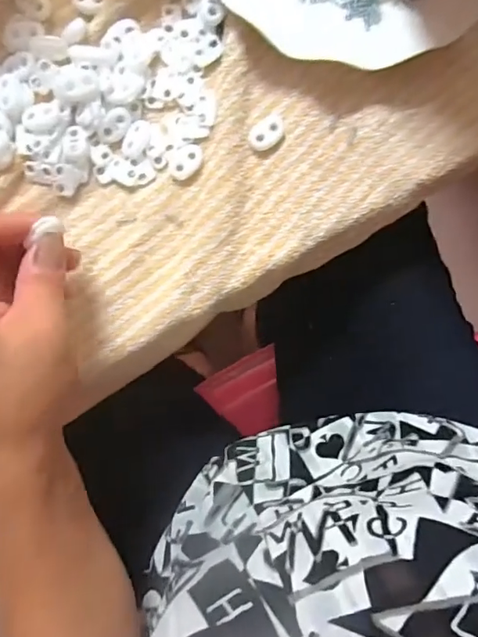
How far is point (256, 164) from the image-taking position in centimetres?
30.4

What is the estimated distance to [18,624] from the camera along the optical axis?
256 millimetres

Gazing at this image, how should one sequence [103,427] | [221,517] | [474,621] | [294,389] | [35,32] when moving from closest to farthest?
[474,621] → [35,32] → [221,517] → [294,389] → [103,427]

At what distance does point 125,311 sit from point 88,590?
159mm

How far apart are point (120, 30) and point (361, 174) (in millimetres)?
166

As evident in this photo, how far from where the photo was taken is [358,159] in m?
0.305

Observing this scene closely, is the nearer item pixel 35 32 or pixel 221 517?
pixel 35 32

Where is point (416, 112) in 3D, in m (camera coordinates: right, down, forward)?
(0.106, -0.124, 0.305)

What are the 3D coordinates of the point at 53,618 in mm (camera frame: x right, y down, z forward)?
(-100, 162, 266)

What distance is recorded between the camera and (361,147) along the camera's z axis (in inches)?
11.98

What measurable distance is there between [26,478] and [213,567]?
0.328 ft

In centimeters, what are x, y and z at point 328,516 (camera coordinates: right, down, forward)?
(4.2, 9.3, 23.8)

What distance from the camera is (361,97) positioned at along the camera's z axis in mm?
305

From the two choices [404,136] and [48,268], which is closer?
[48,268]

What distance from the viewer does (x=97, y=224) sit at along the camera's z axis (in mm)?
304

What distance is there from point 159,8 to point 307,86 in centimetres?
10.0

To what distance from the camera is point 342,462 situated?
337 mm

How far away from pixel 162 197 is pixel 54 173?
0.066 meters

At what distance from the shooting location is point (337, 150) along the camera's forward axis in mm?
305

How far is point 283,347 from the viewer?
462 mm

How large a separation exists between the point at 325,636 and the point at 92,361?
19.2 cm

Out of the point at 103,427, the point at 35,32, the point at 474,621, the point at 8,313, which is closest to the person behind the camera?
the point at 474,621

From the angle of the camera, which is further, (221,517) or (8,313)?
(221,517)
